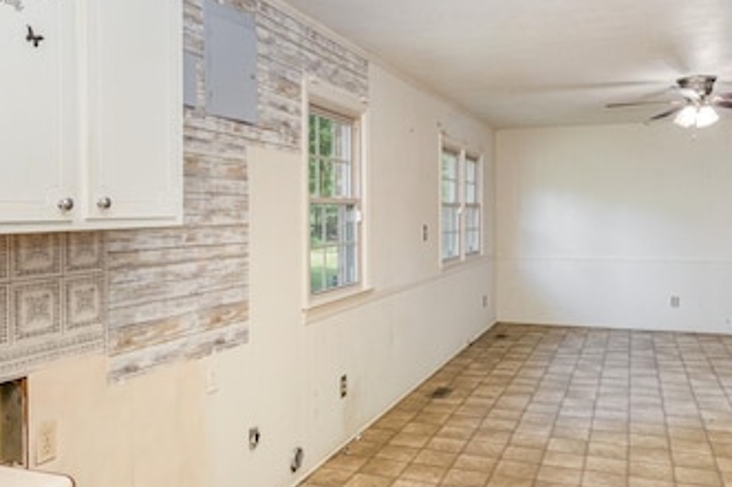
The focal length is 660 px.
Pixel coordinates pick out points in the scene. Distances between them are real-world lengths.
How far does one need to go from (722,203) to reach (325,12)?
5923 millimetres

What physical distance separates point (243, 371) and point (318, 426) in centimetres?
91

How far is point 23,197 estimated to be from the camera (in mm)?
1556

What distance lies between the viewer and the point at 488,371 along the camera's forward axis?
238 inches

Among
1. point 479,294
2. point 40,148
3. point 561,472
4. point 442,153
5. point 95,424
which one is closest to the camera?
point 40,148

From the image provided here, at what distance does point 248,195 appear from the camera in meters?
3.09

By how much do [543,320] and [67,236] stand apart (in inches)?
277

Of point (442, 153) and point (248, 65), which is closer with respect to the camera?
point (248, 65)

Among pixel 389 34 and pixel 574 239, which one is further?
pixel 574 239

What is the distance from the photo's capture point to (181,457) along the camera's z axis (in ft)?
8.77

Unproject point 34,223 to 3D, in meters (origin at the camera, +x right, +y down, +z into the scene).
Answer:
(-0.79, -0.05, 1.59)

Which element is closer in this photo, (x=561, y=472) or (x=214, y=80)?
(x=214, y=80)

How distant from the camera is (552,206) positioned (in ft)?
26.9

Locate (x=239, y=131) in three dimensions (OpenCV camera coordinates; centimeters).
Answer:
(-57, -51, 298)

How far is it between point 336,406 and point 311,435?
0.32m

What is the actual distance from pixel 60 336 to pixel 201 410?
83 centimetres

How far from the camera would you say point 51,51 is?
1618 mm

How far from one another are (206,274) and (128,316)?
47cm

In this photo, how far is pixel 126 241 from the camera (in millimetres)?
2365

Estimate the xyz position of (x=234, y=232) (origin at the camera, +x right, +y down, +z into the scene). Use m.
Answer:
(-0.59, -0.05, 3.00)

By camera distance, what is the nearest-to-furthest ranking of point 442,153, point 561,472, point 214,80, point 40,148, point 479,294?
point 40,148 → point 214,80 → point 561,472 → point 442,153 → point 479,294

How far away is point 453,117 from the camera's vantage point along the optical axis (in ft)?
20.9

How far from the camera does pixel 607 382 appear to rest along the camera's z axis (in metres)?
5.63
